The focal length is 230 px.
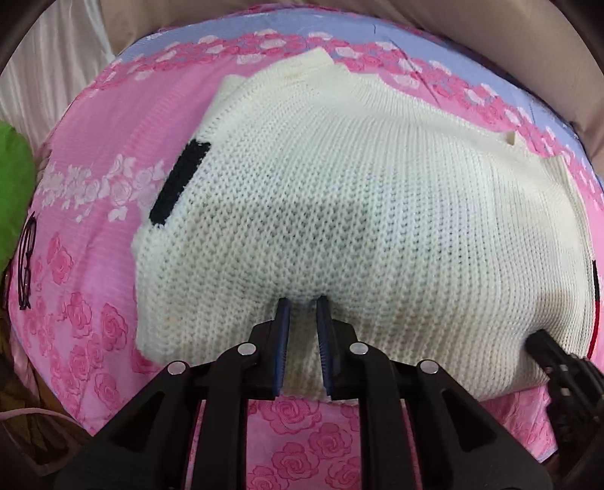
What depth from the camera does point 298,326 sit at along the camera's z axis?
10.7 centimetres

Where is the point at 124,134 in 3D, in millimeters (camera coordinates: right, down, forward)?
(-200, -126, 183)

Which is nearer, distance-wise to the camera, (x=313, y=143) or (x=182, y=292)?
(x=182, y=292)

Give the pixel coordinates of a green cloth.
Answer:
(14, 196)

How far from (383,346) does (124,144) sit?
28.8 centimetres

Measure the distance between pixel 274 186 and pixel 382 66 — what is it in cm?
24.8

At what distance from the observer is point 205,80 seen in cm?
20.6

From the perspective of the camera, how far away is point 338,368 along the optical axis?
0.07m

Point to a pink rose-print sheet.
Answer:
(83, 210)

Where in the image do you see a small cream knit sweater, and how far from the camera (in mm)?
(339, 210), 113 mm

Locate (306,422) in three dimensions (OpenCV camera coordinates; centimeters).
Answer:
(0.3, 11.2, 11.6)

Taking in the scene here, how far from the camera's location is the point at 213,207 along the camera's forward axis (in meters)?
0.11

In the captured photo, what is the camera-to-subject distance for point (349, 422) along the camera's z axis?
115 mm

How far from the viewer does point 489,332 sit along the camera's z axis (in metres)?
0.10

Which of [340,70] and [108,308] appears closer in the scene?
[108,308]

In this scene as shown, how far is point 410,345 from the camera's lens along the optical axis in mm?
101

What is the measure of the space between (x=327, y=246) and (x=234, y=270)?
0.05m

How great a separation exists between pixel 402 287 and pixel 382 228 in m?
0.03

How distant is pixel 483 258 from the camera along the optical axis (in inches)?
4.17

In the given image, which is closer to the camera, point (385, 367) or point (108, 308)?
point (385, 367)
